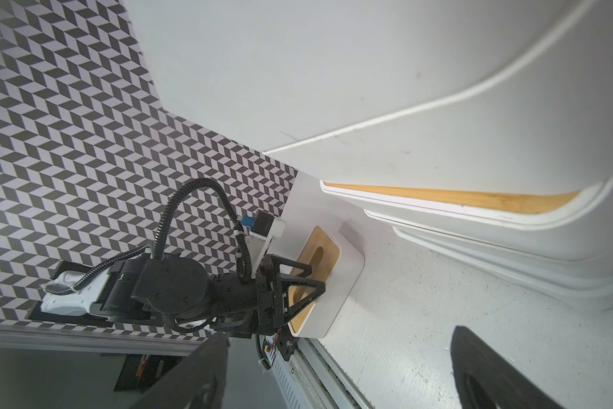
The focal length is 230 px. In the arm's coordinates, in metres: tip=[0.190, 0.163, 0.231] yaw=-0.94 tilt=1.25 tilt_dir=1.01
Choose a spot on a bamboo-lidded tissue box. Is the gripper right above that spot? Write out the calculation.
Bamboo-lidded tissue box: pixel (336, 260)
Spot straight below the gripper: (502, 369)
Gap right in the picture ≈ -0.173 m
Gap up in the picture ≈ 0.148 m
Picture right, in the arm's axes = (cos(yaw), sin(yaw)) = (cos(-0.94), sin(-0.94)) = (0.590, -0.808)
Picture up, in the arm's axes = (-sin(yaw), cos(yaw)) = (0.808, 0.590)
Move = gap right × picture right + gap up × picture up = -0.173 × (0.590, -0.808) + 0.148 × (0.808, 0.590) = (0.018, 0.227) m
New position = tip + move = (0.190, 0.163) + (0.018, 0.227) = (0.208, 0.390) m
Distance to move = √(0.018² + 0.227²) = 0.228 m
Lined up (within 0.02 m)? 0.228 ≥ 0.02, so no
